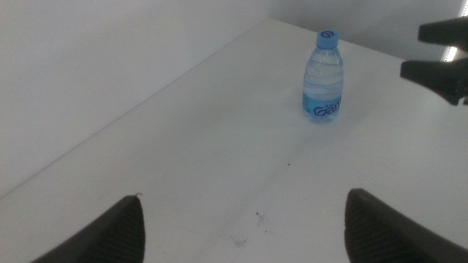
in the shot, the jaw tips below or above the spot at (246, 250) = Above.
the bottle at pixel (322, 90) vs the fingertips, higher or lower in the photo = Higher.
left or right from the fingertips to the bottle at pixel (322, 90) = Right.
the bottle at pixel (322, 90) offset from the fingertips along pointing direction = 412 mm.
